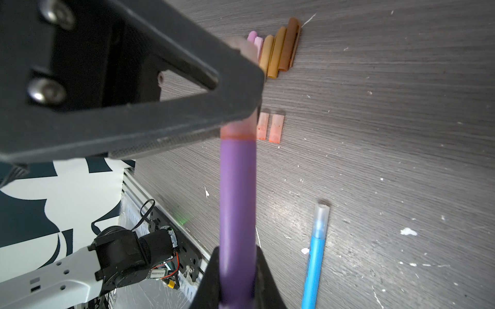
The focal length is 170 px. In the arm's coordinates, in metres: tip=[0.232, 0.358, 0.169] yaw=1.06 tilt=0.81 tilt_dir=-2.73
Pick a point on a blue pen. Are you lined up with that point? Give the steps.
Blue pen: at (322, 209)
Going straight down, the gripper lands at: (321, 199)
Gap right in the image ≈ 0.004 m
Gap up in the image ≈ -0.008 m
Image right, in the arm's axes = (cos(yaw), sin(yaw)) = (cos(1.06), sin(1.06)) = (0.489, 0.872)
Image up, in the arm's axes = (-sin(yaw), cos(yaw)) = (-0.872, 0.489)
Move = gap right × image right + gap up × image up = 0.004 × (0.489, 0.872) + (-0.008) × (-0.872, 0.489) = (0.009, 0.000) m
Target = tip + move = (0.232, 0.358) + (0.009, 0.000) = (0.241, 0.358) m
Length of the move = √(0.009² + 0.000²) = 0.009 m
Lined up (within 0.02 m)? 0.009 < 0.02, so yes
